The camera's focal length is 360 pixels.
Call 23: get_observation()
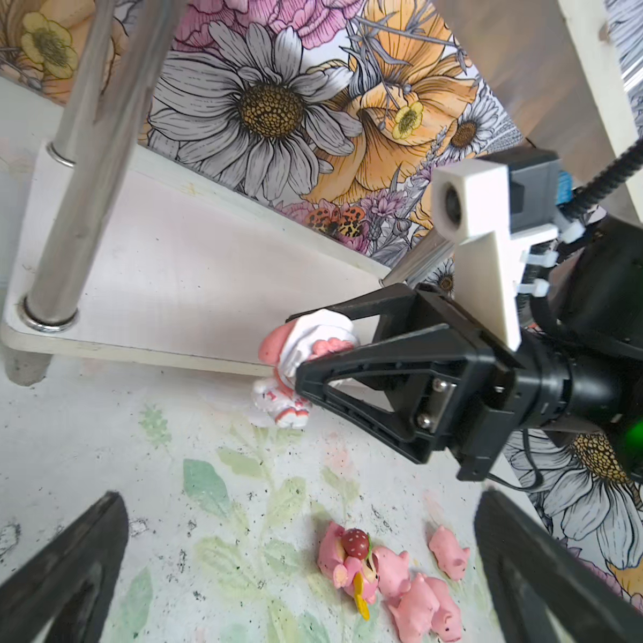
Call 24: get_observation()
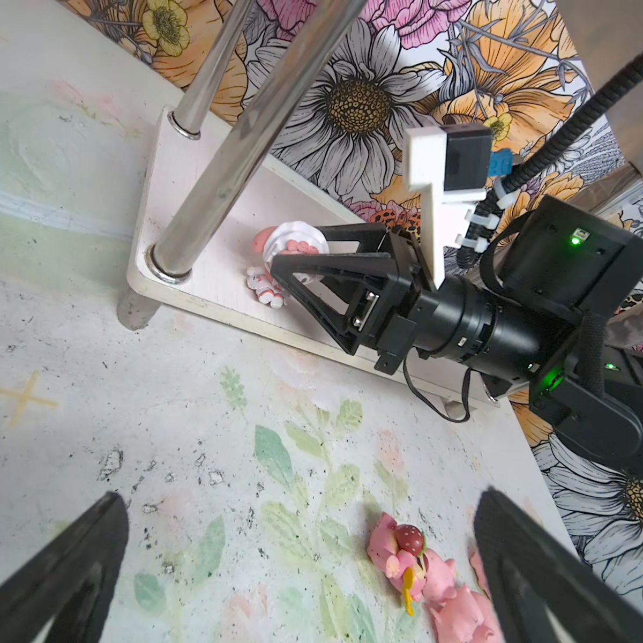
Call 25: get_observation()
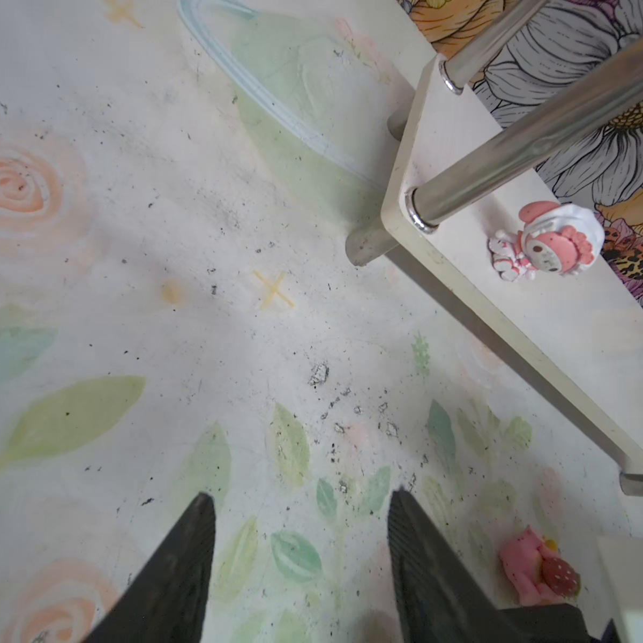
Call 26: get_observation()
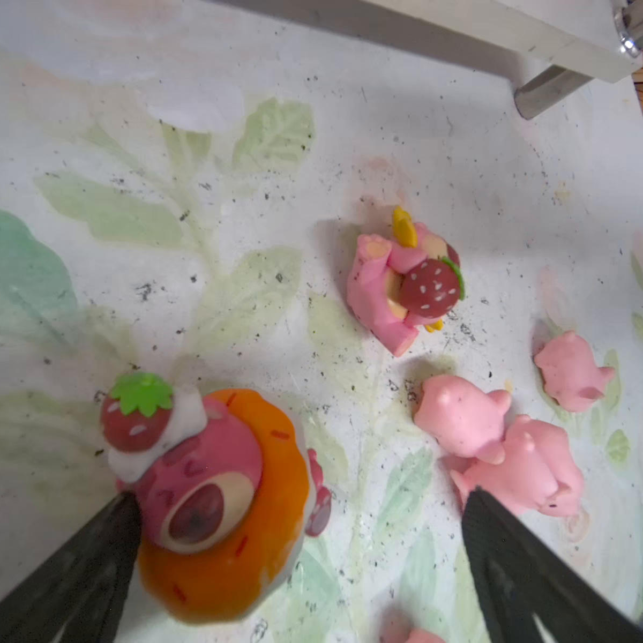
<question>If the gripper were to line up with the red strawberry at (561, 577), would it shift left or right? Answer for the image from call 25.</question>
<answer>right</answer>
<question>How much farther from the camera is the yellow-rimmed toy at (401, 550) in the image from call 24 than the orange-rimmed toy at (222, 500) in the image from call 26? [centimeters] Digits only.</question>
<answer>20.6</answer>
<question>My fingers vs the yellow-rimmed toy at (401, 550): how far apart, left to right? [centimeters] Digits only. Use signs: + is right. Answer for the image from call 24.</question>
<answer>8.1</answer>
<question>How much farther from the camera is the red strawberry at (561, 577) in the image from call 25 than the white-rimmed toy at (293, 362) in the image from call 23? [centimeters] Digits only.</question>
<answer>8.4</answer>
